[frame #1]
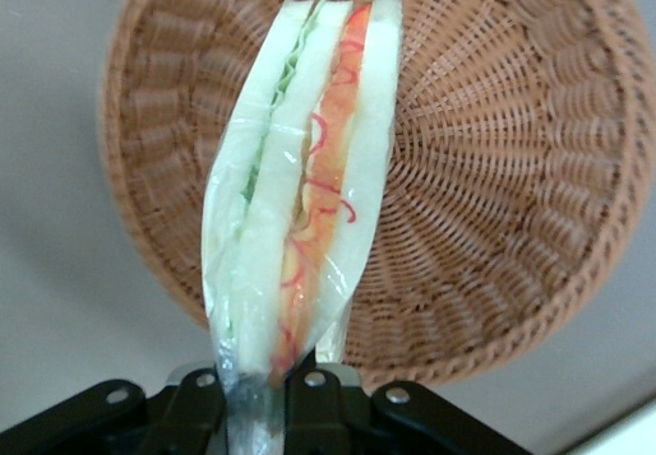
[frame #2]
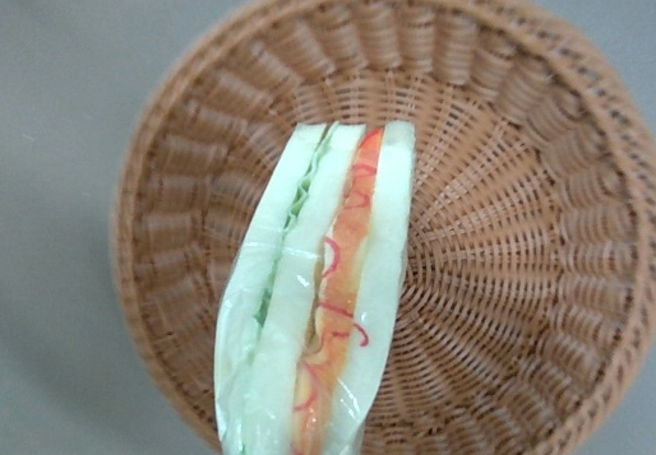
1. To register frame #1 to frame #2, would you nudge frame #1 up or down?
down
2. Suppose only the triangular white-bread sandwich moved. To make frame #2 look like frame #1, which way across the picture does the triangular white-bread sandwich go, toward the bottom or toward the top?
toward the top
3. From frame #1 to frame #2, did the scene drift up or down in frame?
down
